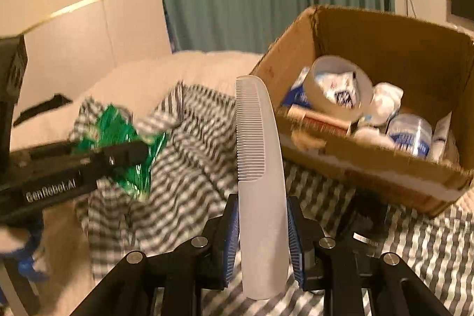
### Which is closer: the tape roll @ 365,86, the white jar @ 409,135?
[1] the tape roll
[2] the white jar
[2] the white jar

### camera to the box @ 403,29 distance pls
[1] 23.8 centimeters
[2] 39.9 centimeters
[1] 23.8 centimeters

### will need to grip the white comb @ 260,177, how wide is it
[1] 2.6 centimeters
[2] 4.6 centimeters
[1] 2.6 centimeters

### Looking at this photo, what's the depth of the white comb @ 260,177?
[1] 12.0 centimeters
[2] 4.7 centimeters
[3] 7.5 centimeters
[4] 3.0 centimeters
[1] 12.0 centimeters

